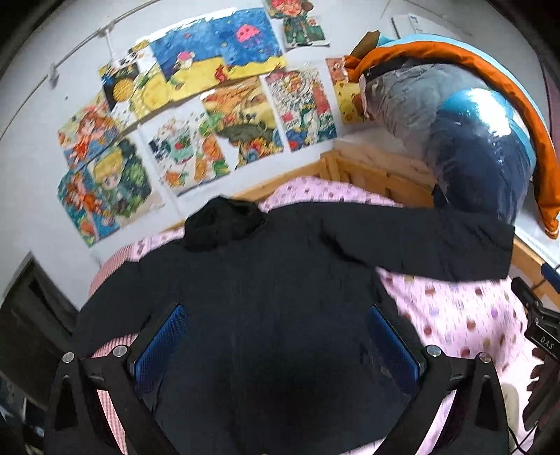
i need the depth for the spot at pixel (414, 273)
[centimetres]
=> 32.4 cm
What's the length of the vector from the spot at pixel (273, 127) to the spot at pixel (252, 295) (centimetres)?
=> 74.5 cm
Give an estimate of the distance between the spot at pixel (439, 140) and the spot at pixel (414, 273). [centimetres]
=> 28.5 cm
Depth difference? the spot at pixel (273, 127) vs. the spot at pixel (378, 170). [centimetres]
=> 15.4 cm
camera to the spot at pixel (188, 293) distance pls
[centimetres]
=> 42.1 cm
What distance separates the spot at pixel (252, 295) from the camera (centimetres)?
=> 38.2 cm
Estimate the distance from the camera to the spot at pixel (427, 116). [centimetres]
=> 31.8 cm
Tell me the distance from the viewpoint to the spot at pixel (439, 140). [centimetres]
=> 31.8 cm
